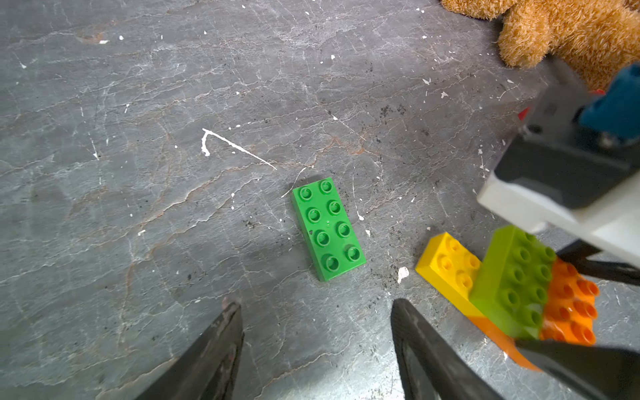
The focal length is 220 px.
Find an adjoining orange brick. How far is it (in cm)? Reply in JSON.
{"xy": [570, 314], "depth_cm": 14.0}
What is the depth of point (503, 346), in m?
0.16
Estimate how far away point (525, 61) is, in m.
0.28
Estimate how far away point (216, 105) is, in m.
0.20
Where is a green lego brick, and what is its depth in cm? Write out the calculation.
Pixel: (325, 225)
Edge pixels: (311, 183), (343, 272)
Size in pixels = sqrt((343 - 311)^2 + (272 - 183)^2) = 95 px
Real size ≈ 6.3 cm
Distance from the camera = focal length * real size / size in pixels = 220 * 6.3 / 95 = 14.6 cm
